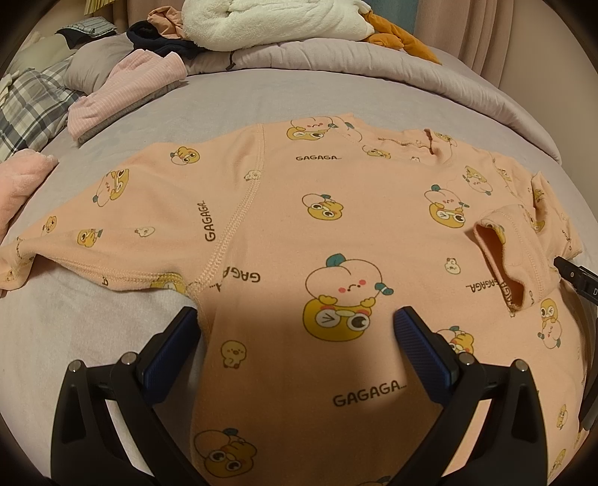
In this image, the depth of the spot at pixel [275, 153] is roughly 17.3 cm.
The estimated depth of the peach shirt near [317, 209] from the camera is 13.8 cm.
When the spot at pixel [244, 273] and the spot at pixel [339, 76] are compared by camera distance, the farther is the spot at pixel [339, 76].
Seen from the camera, the spot at pixel [255, 372] lies at a depth of 8.2 cm.
